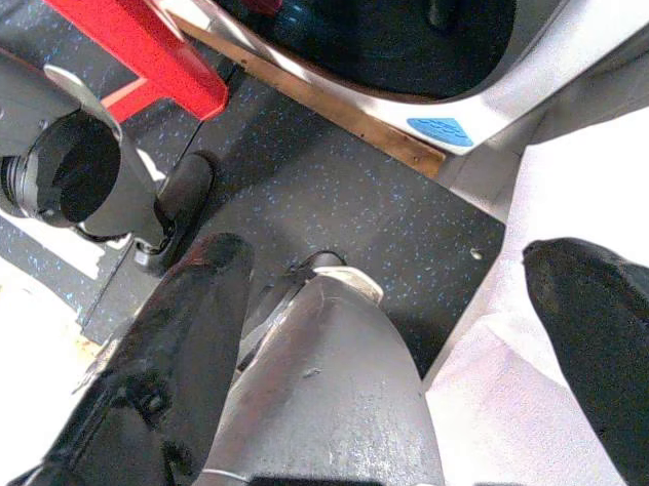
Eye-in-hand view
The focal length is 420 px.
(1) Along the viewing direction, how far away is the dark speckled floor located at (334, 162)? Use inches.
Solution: About 25.2 in from the camera.
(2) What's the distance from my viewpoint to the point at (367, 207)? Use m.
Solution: I'd say 0.638 m.
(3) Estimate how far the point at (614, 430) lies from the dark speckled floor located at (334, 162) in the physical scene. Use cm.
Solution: My estimate is 58.9 cm.
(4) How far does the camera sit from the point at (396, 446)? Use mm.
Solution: 118 mm.
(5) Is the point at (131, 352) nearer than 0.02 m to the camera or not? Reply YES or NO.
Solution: NO.
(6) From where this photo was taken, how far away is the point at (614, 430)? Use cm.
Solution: About 7.5 cm.
